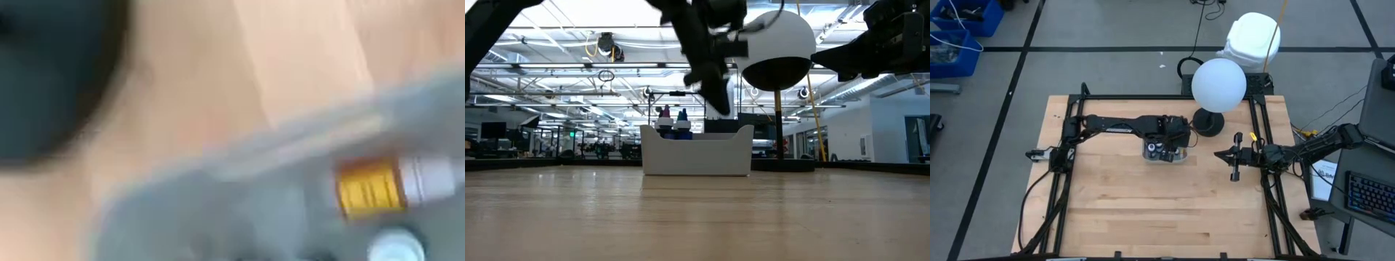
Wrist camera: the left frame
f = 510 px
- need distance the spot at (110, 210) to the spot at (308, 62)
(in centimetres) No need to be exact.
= 11
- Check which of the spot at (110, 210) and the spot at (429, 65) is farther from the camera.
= spot at (110, 210)
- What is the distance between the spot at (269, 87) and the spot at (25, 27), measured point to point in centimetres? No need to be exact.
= 10
